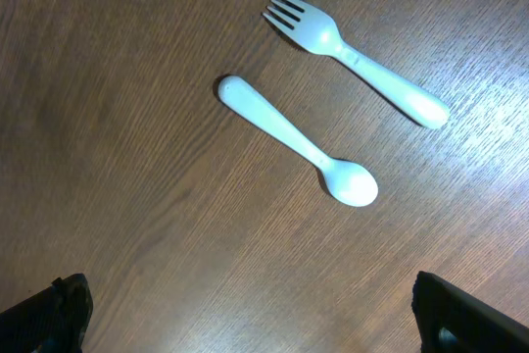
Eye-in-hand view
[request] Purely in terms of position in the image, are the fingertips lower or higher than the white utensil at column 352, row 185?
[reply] Lower.
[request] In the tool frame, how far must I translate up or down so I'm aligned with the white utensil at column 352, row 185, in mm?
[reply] down 44
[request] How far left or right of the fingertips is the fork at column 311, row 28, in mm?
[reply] right 45
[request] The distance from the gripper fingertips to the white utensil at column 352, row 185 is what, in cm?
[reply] 18.9
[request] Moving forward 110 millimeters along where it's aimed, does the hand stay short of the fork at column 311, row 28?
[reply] Yes.
